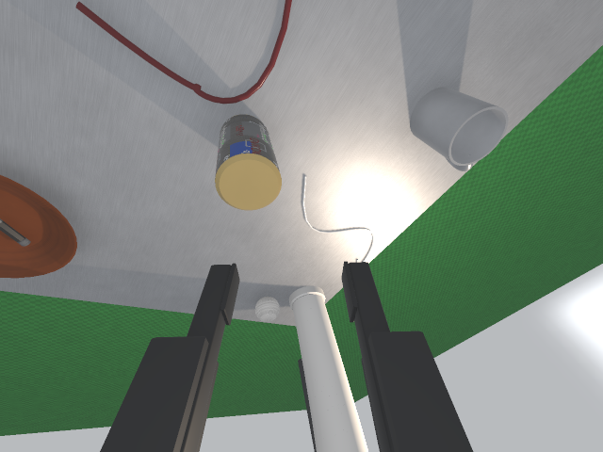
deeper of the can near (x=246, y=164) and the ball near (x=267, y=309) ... The ball
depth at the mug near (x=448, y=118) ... 0.301m
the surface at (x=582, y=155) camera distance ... 1.663m
